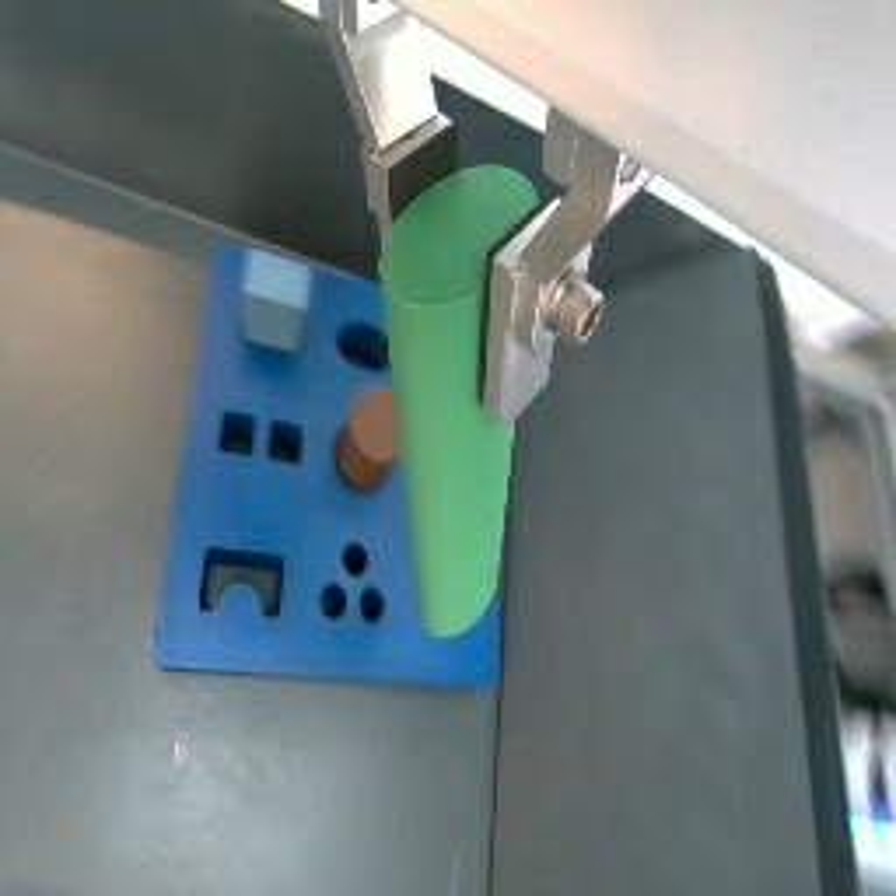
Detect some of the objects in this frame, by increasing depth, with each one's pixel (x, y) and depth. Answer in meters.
brown cylinder peg: [369, 439], 0.355 m
light blue block: [274, 288], 0.358 m
blue peg board: [278, 565], 0.380 m

